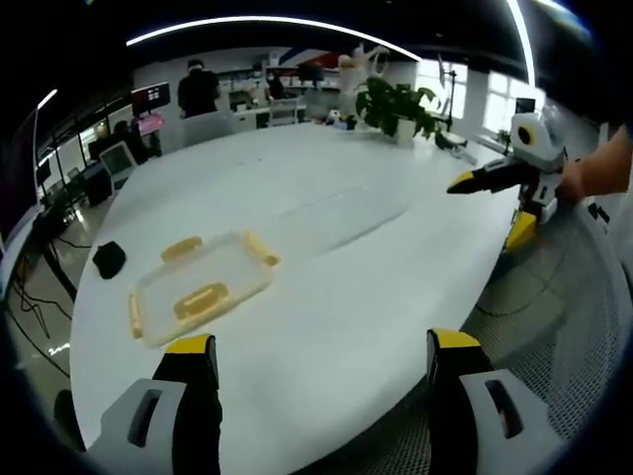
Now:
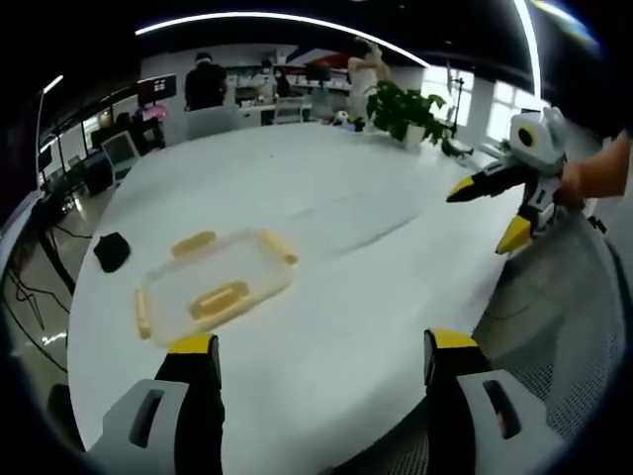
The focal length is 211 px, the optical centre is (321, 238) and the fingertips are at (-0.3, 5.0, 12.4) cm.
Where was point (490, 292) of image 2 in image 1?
[483, 285]
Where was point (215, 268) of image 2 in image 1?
[201, 271]
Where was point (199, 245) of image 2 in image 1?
[186, 251]
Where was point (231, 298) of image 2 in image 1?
[212, 298]
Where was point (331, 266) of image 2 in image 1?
[313, 265]
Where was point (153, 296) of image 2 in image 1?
[145, 300]
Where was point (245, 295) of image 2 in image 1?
[225, 296]
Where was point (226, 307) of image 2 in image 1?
[208, 307]
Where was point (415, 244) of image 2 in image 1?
[404, 239]
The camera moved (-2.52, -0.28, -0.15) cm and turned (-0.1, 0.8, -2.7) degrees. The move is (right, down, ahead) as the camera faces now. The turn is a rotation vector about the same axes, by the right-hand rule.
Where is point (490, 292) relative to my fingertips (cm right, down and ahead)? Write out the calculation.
In image 1: (483, 285)
Lens distortion: too large to triangulate
Estimated depth ≈ 21.4 cm
Right of the camera ≈ 23.2 cm
Down from the camera ≈ 7.4 cm
Offset = (right, down, depth) - fingertips = (23.2, 7.4, 21.4) - (-0.3, 5.0, 12.4) = (23.5, 2.4, 9.0) cm
Between the fingers? no
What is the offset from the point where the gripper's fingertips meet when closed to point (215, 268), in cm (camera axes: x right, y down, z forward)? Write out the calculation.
In image 1: (201, 271)
Lens distortion: too large to triangulate
Estimated depth ≈ 22.8 cm
Right of the camera ≈ -12.8 cm
Down from the camera ≈ 3.6 cm
Offset = (right, down, depth) - fingertips = (-12.8, 3.6, 22.8) - (-0.3, 5.0, 12.4) = (-12.5, -1.4, 10.4) cm
Between the fingers? no
